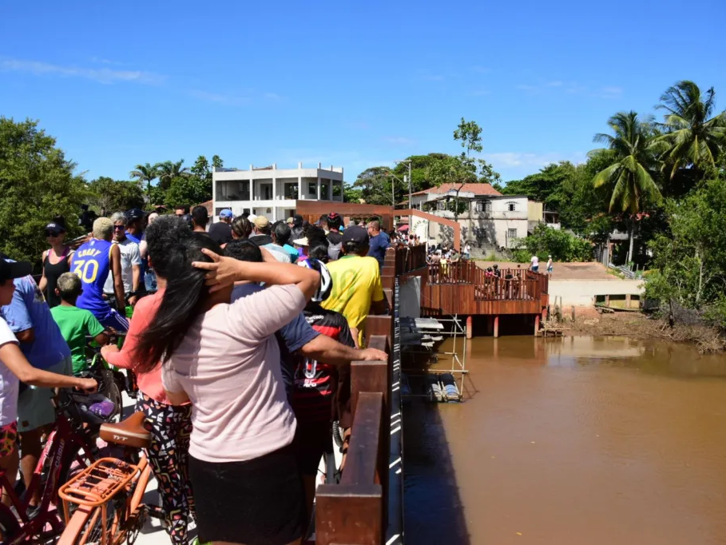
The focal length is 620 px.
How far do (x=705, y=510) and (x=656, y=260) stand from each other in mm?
17398

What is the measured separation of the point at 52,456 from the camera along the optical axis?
3.56m

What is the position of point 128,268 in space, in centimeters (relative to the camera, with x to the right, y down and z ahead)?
(-247, -4, 648)

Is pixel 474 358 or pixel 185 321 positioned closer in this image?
pixel 185 321

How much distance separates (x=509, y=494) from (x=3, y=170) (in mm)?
23710

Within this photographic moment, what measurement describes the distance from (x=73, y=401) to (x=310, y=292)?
85.6 inches

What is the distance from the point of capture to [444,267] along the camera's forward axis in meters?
25.5

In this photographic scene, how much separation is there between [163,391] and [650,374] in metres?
24.1

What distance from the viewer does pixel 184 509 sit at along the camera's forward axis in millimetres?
2998

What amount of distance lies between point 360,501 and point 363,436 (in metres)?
0.52

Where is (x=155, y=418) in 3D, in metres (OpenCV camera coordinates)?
(-0.96, 0.67, 2.84)

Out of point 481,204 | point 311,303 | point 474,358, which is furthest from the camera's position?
point 481,204

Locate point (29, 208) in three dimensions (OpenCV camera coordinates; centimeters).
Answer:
(-1408, -268, 2592)

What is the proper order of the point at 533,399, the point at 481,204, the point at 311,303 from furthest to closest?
the point at 481,204 → the point at 533,399 → the point at 311,303

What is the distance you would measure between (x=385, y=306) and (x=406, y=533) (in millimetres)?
8407

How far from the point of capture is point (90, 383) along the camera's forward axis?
3278 mm

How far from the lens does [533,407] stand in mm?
19587

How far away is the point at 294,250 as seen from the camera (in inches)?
242

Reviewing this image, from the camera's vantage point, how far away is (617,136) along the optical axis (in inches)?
1488

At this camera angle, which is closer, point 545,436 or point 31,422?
point 31,422

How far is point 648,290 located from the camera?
2901 cm

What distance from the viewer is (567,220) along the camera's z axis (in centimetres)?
4630

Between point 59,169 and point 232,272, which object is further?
point 59,169
